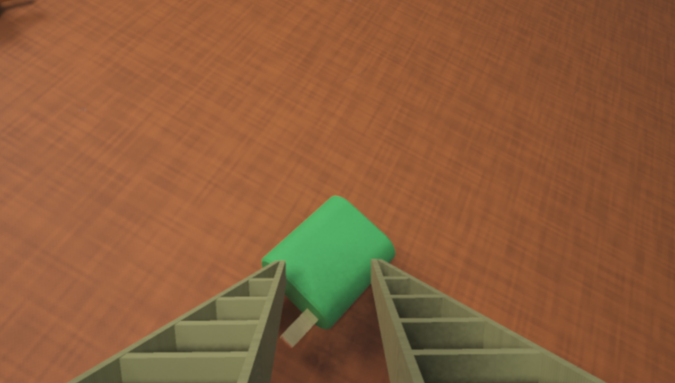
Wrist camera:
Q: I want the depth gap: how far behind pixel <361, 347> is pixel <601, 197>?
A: Something like 7.4 cm.
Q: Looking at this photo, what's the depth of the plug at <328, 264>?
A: It's roughly 18.3 cm from the lens.
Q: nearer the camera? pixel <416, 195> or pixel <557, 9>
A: Pixel <416, 195> is closest.
